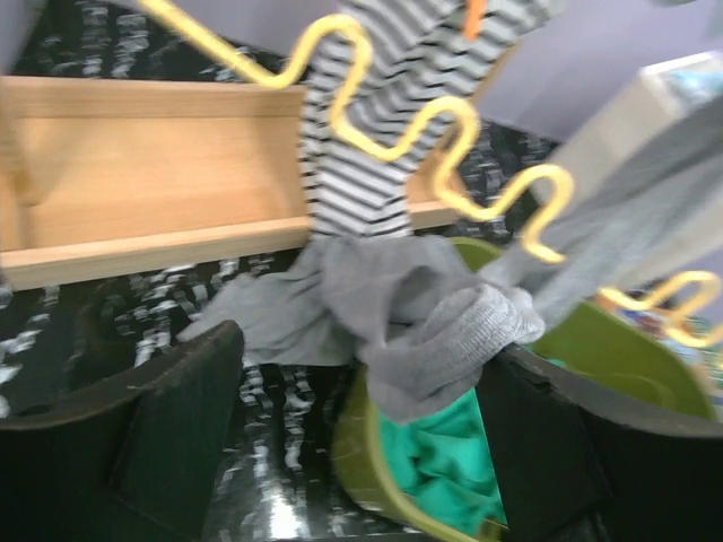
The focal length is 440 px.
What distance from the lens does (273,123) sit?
651 millimetres

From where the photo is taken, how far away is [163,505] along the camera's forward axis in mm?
89

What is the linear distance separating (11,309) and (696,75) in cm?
89.6

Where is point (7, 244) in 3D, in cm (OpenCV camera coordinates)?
(-32.9, -2.8, 40.3)

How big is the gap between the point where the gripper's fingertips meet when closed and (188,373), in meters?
0.06

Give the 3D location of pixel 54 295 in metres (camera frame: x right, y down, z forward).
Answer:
(-0.314, 0.020, 0.443)

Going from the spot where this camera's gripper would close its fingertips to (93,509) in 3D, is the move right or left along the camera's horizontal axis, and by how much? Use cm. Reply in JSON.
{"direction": "left", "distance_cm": 4.0}

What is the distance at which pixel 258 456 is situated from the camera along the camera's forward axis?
0.45m

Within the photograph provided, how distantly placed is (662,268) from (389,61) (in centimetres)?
54.6

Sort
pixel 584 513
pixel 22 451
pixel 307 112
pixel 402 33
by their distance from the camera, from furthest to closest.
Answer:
pixel 307 112, pixel 402 33, pixel 584 513, pixel 22 451

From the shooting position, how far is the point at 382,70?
1.397 ft

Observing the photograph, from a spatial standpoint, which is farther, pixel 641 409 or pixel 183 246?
pixel 183 246

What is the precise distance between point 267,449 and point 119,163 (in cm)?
38.1

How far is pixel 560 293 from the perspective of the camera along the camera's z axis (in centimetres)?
18.5

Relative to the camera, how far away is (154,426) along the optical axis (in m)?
0.08

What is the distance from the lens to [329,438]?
0.48 m

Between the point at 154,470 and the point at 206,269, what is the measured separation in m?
0.46

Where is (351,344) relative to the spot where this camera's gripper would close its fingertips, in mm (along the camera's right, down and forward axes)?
(-11, 61, 361)

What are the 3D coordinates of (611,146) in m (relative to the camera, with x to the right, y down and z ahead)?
(0.389, -0.202, 0.683)

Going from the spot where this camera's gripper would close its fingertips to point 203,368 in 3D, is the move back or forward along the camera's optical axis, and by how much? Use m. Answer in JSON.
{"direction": "back", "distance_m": 0.038}

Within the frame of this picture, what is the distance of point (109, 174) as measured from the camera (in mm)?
518

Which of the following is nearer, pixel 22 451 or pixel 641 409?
pixel 22 451

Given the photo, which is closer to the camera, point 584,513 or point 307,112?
point 584,513

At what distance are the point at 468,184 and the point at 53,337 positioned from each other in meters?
0.63

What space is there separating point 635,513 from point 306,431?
0.44 m

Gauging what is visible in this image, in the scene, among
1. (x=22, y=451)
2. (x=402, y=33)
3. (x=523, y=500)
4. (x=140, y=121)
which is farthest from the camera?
(x=140, y=121)

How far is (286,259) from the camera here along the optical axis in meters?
0.56
